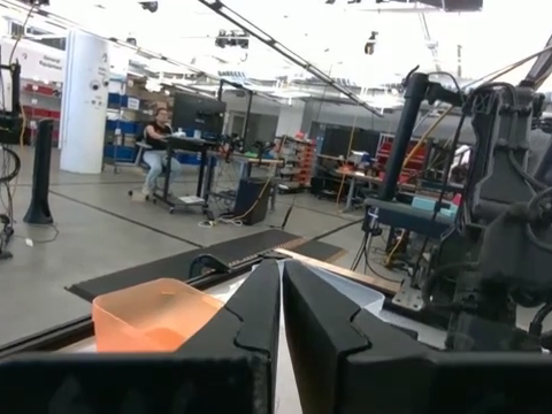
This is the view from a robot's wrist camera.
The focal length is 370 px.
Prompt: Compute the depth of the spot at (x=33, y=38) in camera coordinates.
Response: 5.21 m

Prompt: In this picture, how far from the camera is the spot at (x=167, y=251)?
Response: 3.33 m

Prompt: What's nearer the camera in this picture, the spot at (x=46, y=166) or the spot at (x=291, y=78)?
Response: the spot at (x=46, y=166)

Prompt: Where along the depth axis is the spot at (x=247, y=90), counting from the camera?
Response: 5.83 m

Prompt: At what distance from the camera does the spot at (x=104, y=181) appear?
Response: 5.75 m

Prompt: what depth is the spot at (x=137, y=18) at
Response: 5.41 m

